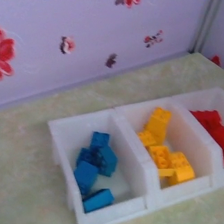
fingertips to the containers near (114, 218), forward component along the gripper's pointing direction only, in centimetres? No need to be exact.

20 centimetres

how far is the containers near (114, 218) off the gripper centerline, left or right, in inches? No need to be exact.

Right: 1 inch

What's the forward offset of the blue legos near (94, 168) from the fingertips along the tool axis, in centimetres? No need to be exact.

28 centimetres

